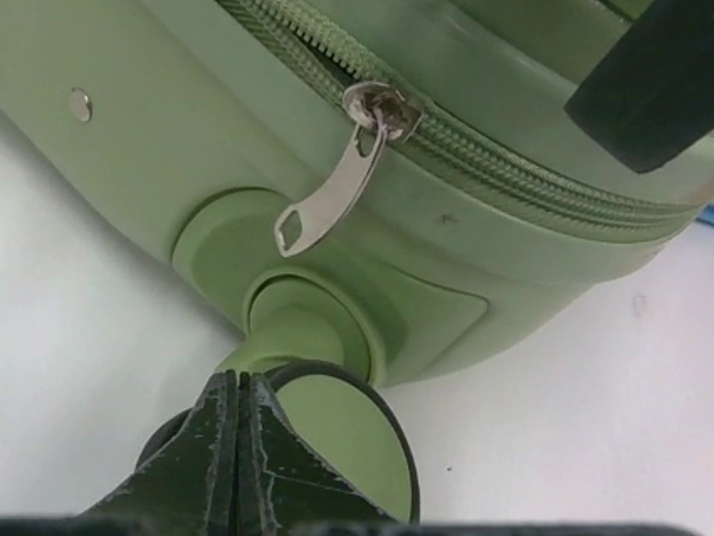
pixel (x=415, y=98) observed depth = 0.145 metres
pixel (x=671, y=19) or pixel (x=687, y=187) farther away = pixel (x=687, y=187)
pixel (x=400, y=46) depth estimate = 0.142 metres
